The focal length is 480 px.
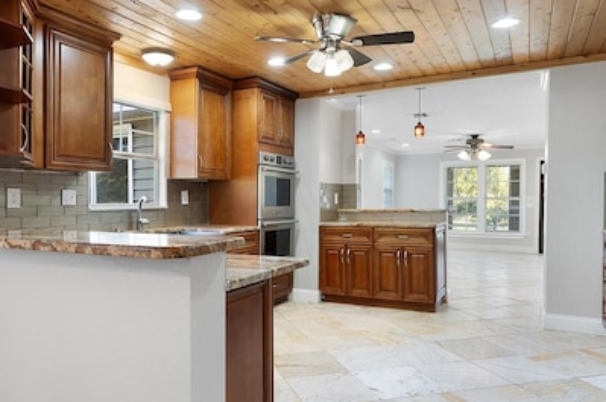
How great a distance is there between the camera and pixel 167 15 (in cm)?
327

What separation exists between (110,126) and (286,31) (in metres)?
1.51

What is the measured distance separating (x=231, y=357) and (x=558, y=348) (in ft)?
10.6

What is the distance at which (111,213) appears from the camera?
4040 millimetres

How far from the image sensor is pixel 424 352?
381 centimetres

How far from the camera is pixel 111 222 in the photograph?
13.2 ft

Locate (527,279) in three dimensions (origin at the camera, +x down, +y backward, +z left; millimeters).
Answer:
(1182, -7442, -3319)

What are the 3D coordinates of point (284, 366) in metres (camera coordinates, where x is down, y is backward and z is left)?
(1.18, -3.40, 0.14)

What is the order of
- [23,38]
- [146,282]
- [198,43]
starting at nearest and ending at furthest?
[146,282], [23,38], [198,43]

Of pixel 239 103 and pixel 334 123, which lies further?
pixel 334 123

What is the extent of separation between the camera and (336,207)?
20.1 ft

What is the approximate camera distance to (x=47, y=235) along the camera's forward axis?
5.49 feet

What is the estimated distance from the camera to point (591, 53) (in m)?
4.42

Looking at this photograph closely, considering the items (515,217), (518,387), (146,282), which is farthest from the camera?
(515,217)

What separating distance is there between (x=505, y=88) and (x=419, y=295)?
2745 millimetres

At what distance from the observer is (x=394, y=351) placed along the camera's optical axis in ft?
12.5

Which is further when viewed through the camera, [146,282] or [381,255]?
[381,255]

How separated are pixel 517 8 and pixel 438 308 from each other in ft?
10.2

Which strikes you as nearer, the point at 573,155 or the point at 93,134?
the point at 93,134

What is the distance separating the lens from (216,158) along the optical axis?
4840mm

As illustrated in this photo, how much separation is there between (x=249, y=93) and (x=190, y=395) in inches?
158

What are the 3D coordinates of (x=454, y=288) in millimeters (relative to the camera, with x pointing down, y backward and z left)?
(1185, -6617, -2014)

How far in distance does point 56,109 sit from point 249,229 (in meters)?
2.14
